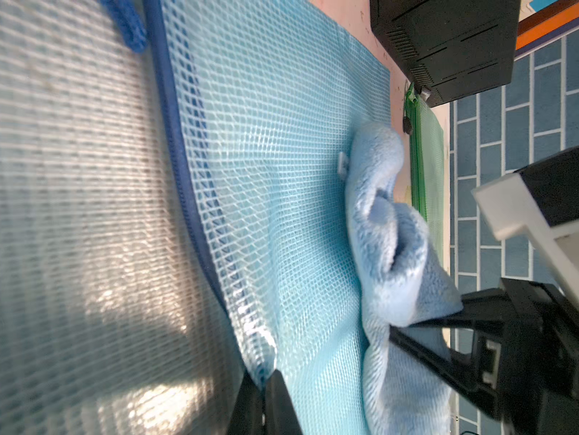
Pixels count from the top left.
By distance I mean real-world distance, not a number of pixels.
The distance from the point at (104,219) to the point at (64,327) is 2.5cm.
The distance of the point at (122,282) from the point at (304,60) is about 11.9cm.
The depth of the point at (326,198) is 13.8cm.
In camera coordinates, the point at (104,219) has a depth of 5.5cm.
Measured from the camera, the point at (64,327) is 4.9cm away.
